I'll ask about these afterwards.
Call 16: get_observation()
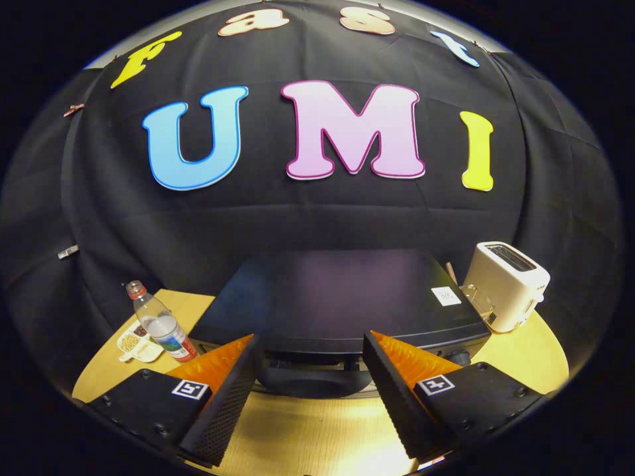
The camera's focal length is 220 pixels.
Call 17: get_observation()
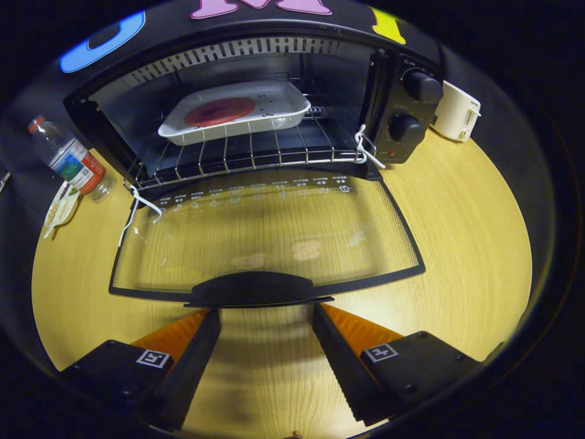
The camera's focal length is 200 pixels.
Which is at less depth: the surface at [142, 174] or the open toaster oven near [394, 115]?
The open toaster oven near [394, 115]
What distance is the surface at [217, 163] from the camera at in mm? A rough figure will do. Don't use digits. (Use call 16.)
Four hundred sixty-three millimetres
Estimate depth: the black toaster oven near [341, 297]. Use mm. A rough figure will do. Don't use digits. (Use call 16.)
Two hundred thirty-five millimetres
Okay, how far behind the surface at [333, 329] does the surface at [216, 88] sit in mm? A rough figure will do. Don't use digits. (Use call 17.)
One hundred twelve millimetres
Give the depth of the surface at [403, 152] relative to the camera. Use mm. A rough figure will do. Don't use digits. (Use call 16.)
Four hundred eighty-two millimetres
